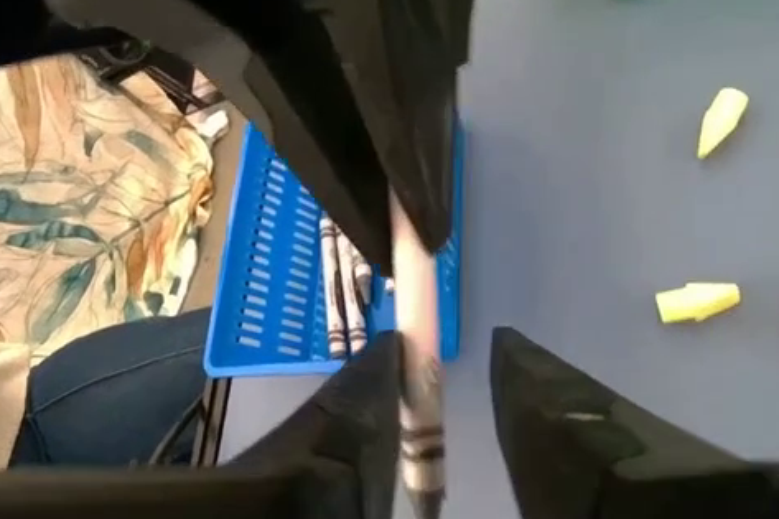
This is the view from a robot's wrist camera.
Question: How far apart sideways are the gripper tips and the blue bin at column 267, row 336, and in what direction?
a. left 7.3 cm
b. right 7.3 cm
Answer: a. left 7.3 cm

Question: fingertips to the grey-white crayon at column 333, row 336 under 30 cm?
a. Yes
b. No
Answer: a. Yes

Question: In the approach direction, what's the distance between the fingertips and the blue bin at column 267, row 336?
a. 14.1 cm
b. 26.1 cm
c. 48.3 cm
d. 7.6 cm
Answer: a. 14.1 cm

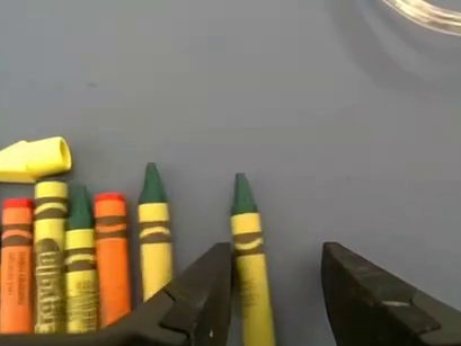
Question: How far apart sideways are the gripper tips and the yellow crayon at column 259, row 337, and in what direction?
Answer: Left 0.6 cm

